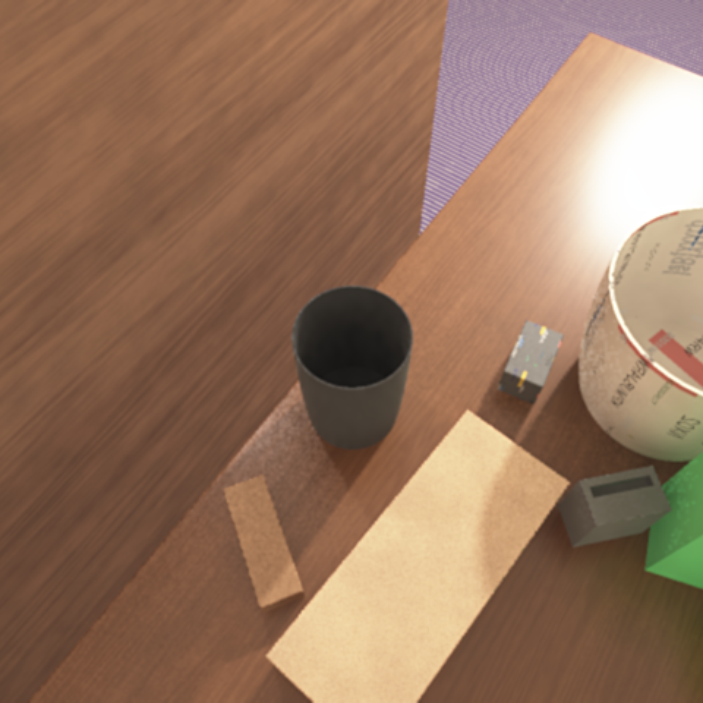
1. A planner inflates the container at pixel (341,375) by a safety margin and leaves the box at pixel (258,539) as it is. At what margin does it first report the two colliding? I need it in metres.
0.062
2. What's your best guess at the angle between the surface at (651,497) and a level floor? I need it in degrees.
0
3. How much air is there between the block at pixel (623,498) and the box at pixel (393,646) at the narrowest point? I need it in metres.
0.004
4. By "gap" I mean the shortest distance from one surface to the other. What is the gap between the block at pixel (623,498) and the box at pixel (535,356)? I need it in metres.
0.095
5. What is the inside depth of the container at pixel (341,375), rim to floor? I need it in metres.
0.125
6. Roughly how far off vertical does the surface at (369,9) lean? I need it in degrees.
0
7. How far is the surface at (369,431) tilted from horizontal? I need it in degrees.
87
